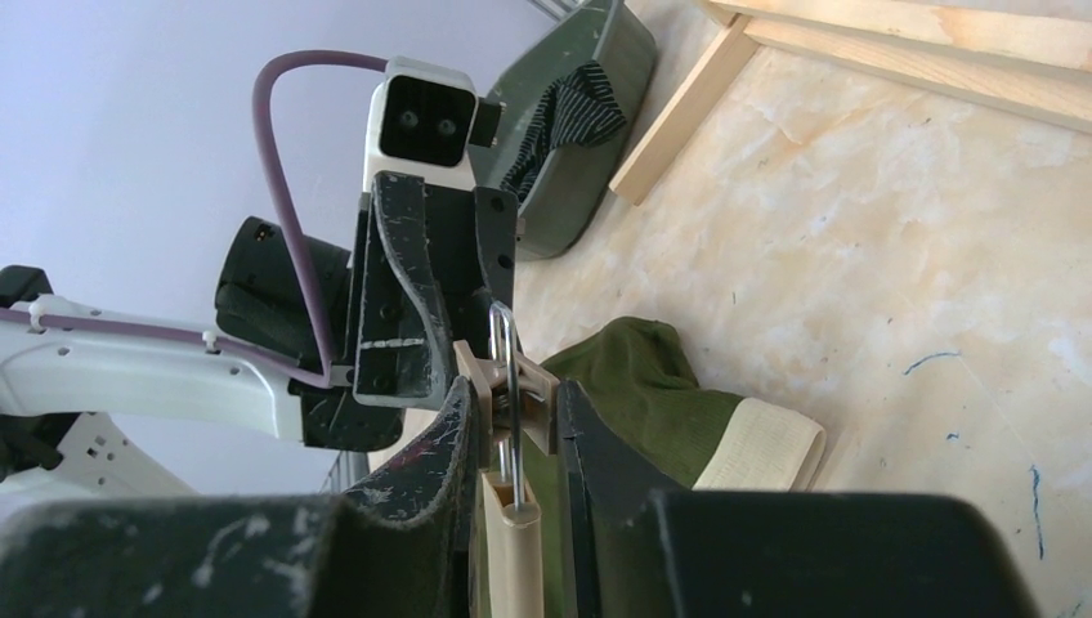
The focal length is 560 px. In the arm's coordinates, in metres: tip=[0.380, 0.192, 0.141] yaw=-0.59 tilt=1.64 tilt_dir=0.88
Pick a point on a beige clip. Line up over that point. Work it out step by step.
Beige clip: at (515, 386)
Where the gripper would land: (536, 391)
Error right in the image ~ -0.002 m
Error up in the image ~ 0.000 m
Image right, in the arm's axes = (cos(yaw), sin(yaw)) = (cos(-0.59), sin(-0.59)) = (0.831, -0.556)
Image up, in the arm's axes = (-sin(yaw), cos(yaw)) = (0.556, 0.831)
Move = error right * image right + error up * image up = -0.002 * (0.831, -0.556) + 0.000 * (0.556, 0.831) = (-0.002, 0.001) m
Goal = tip + move = (0.380, 0.192) + (-0.002, 0.001) = (0.378, 0.193) m
Distance to move = sqrt((-0.002)**2 + 0.001**2) = 0.002 m
Lined up before the move (within 0.02 m)? 0.002 < 0.02, so yes
